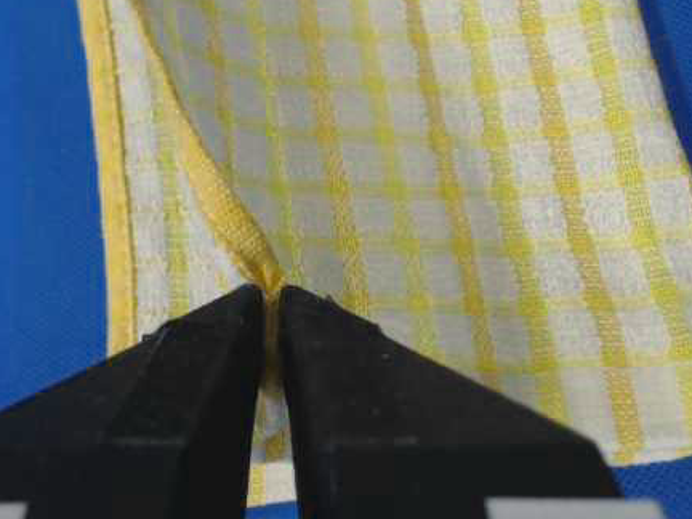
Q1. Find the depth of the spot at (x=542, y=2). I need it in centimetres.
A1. The spot at (x=542, y=2) lies at roughly 24.6 centimetres from the camera.

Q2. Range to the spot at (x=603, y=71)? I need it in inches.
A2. In camera coordinates, the spot at (x=603, y=71) has a depth of 9.3 inches.

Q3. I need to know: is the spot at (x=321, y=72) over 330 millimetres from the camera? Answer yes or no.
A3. no

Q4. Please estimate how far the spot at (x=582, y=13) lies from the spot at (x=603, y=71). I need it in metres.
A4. Straight-line distance, the spot at (x=582, y=13) to the spot at (x=603, y=71): 0.016 metres.

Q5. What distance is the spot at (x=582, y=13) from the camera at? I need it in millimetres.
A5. The spot at (x=582, y=13) lies at roughly 242 millimetres from the camera.

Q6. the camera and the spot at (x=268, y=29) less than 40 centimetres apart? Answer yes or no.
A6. yes

